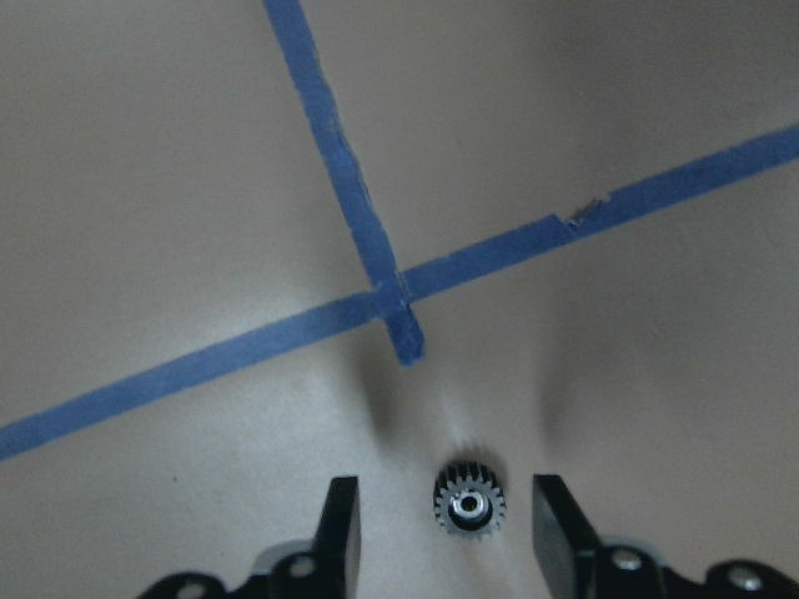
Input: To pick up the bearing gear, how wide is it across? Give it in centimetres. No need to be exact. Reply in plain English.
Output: It's about 2 centimeters across.
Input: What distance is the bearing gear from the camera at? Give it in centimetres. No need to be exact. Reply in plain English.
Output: That's 18 centimeters.
